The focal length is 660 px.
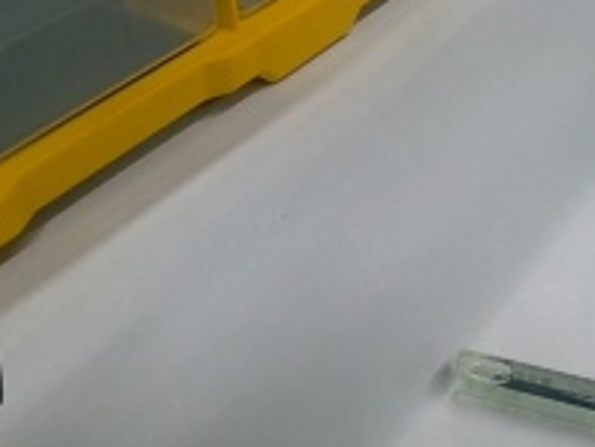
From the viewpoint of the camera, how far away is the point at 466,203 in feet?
0.68

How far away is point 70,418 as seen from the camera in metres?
0.16

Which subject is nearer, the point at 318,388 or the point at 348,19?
the point at 318,388

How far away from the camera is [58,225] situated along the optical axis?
0.21m

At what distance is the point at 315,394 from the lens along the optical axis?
0.526ft

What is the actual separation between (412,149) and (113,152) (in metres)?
0.10

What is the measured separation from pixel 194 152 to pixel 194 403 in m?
0.10

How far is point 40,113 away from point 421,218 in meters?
0.12

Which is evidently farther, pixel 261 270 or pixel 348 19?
pixel 348 19

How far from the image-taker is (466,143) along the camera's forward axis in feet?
0.75

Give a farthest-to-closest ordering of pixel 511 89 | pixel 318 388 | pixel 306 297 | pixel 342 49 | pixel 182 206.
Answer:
pixel 342 49
pixel 511 89
pixel 182 206
pixel 306 297
pixel 318 388

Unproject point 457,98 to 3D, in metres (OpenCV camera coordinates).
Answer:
(0.059, -0.047, 0.250)

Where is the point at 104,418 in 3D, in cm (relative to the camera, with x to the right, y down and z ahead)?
(-4.7, 4.8, 15.7)

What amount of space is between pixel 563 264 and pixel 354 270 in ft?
0.19

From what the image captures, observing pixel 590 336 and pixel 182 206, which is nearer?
pixel 590 336

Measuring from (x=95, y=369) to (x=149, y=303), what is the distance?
0.03 metres

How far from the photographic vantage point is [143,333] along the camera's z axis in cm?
17.5

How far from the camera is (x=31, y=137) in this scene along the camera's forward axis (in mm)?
195

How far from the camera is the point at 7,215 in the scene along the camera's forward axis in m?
0.19

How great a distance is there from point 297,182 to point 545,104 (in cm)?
9.8

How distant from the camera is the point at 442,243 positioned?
196mm

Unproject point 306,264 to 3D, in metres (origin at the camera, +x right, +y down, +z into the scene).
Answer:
(0.002, 0.012, 0.192)

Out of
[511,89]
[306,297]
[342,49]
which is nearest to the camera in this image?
[306,297]
